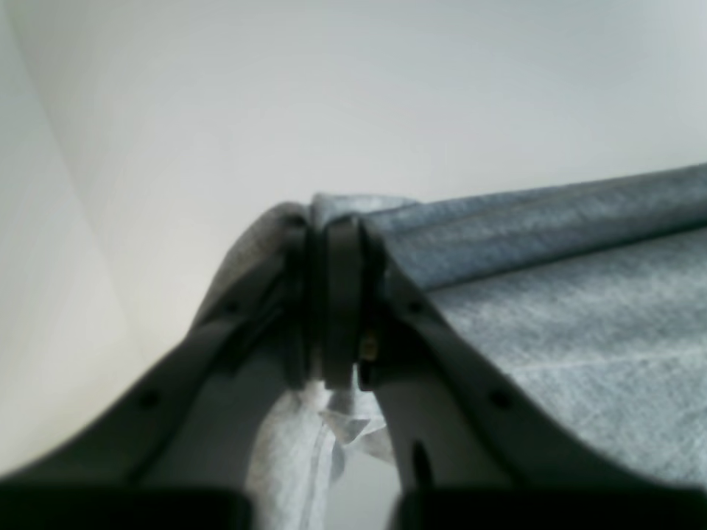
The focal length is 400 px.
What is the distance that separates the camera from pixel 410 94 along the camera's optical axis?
0.46 meters

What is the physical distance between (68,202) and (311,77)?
407mm

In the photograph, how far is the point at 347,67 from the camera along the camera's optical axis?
1.505 feet

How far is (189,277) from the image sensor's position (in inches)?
24.56

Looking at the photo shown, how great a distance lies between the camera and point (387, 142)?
0.49 metres

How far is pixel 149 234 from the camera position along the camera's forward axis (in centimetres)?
59.8

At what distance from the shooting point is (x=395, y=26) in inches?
17.00

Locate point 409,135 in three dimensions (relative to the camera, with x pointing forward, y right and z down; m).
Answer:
(0.485, 0.066, -0.155)

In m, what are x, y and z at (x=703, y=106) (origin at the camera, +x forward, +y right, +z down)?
(0.419, 0.349, -0.159)

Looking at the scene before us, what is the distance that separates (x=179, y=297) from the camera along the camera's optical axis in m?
0.65

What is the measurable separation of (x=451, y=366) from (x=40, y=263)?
0.66 metres

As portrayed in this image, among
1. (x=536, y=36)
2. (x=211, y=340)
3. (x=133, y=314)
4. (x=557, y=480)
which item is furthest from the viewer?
(x=133, y=314)

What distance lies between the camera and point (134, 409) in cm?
5.9

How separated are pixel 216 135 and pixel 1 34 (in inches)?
11.49

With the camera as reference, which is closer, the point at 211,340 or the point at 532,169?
the point at 211,340

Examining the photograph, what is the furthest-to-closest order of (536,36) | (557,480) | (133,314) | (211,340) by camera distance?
(133,314) > (536,36) > (211,340) > (557,480)

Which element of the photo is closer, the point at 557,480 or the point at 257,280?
the point at 557,480

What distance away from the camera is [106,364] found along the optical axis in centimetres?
65.0

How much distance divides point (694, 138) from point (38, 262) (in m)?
0.82

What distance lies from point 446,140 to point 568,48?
0.14 meters

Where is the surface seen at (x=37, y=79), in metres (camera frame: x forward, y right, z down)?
(0.507, -0.424, -0.249)

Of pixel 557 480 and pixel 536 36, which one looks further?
pixel 536 36

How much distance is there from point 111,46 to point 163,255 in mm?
291
